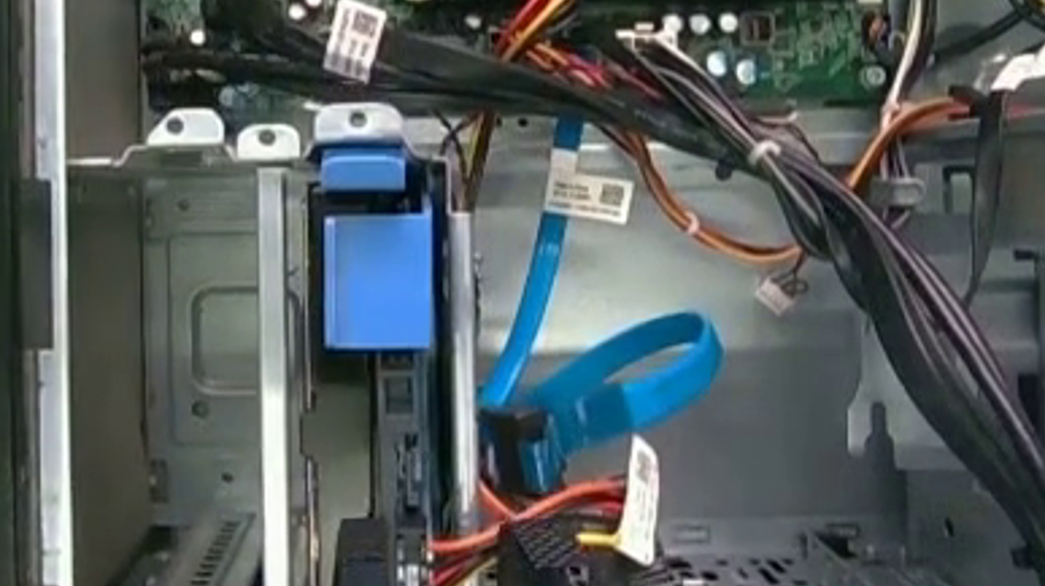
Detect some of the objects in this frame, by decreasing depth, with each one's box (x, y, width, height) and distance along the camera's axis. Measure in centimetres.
blue plastic latch: [513, 313, 211, 178], 24.3 cm
silver metal bracket: [313, 103, 95, 43], 21.2 cm
blue plastic latch: [324, 200, 113, 151], 21.1 cm
silver metal bracket: [68, 108, 234, 68], 21.0 cm
blue plastic latch: [319, 146, 89, 48], 20.6 cm

